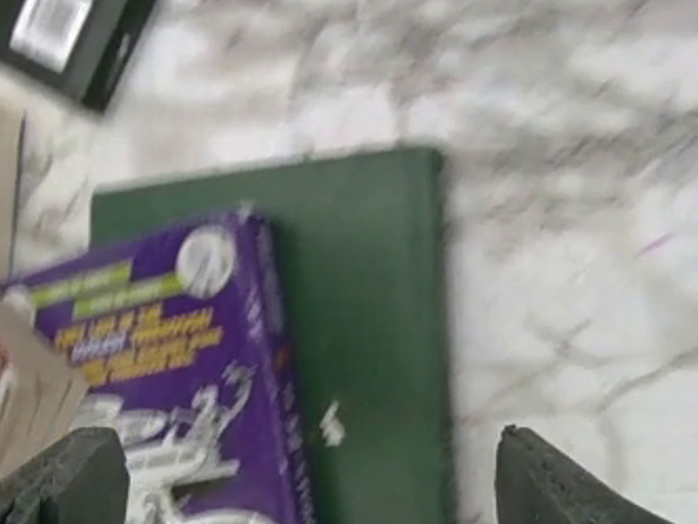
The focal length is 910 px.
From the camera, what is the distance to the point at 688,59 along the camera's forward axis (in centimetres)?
30.6

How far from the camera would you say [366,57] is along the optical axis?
1.164ft

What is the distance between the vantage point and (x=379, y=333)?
320mm

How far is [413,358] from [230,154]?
0.393 feet

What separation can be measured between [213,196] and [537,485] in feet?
0.848

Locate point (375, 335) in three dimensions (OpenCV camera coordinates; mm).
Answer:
(9, 26, 320)

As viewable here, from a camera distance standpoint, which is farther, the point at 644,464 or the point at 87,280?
the point at 87,280

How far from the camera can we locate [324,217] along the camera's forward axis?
33.6cm

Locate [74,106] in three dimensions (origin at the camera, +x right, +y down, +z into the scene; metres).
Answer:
(-0.116, -0.065, 0.390)

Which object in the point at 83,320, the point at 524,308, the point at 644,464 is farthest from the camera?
the point at 83,320

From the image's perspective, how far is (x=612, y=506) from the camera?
0.104 meters

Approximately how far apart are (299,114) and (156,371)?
11.5 centimetres

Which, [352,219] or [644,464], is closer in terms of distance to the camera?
[644,464]

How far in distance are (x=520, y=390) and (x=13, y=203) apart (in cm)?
24.7

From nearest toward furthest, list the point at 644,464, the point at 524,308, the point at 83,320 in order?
the point at 644,464, the point at 524,308, the point at 83,320

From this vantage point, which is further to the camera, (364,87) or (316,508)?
(364,87)

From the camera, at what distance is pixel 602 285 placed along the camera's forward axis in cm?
30.6

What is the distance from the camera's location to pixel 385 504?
310 mm

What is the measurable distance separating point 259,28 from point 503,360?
0.168 m

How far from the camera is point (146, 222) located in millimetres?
367

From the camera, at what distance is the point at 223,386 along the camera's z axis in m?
0.317

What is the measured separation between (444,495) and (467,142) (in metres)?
0.125

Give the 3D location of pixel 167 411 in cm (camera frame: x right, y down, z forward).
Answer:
(-6.5, 5.4, 32.4)
